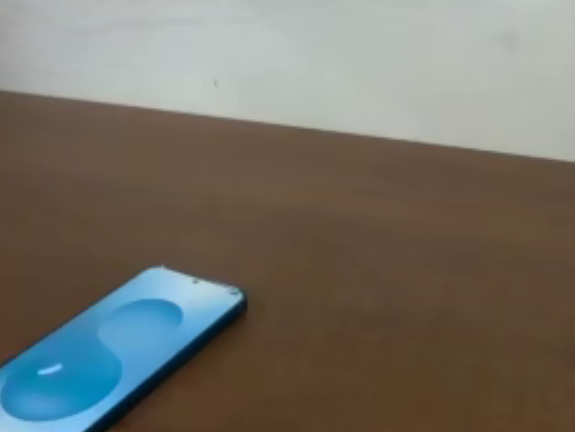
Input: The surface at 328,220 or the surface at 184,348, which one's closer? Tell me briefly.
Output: It looks like the surface at 184,348 is nearer.
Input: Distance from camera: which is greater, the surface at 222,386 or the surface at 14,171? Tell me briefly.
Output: It's the surface at 14,171.
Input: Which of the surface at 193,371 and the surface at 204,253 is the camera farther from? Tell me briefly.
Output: Farther: the surface at 204,253
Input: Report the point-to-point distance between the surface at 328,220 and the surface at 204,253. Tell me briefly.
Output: Close to 9.2 cm.
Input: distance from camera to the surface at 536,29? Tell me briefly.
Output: About 55.1 cm.
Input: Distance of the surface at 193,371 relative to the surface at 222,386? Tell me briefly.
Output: Around 2.0 cm, point to point.
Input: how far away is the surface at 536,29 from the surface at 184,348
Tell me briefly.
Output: ~37.1 cm
